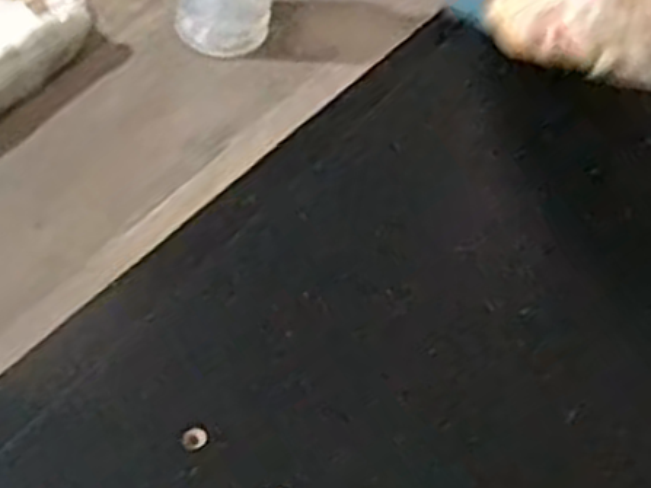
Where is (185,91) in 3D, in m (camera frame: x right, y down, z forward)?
(-0.098, -0.106, 0.779)

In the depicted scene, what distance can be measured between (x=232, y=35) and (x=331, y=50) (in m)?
0.075

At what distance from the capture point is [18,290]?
63.7cm

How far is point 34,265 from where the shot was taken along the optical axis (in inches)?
25.72

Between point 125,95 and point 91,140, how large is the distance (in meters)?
0.049

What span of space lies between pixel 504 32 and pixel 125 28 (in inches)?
16.38

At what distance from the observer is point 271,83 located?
0.782m

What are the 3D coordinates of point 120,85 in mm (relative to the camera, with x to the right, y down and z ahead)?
(-144, -111, 778)

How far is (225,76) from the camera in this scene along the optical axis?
0.789 meters

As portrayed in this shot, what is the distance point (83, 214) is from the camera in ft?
2.274

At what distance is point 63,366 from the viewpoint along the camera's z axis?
422 millimetres

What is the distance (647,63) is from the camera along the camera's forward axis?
16.12 inches

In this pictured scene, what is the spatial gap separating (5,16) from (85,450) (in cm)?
39.1

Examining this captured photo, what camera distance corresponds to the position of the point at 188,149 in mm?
734

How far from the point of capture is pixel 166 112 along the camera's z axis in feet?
2.507

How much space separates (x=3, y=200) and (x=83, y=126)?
8.7 centimetres

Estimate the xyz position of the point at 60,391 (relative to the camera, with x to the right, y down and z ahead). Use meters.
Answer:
(-0.102, 0.056, 0.417)
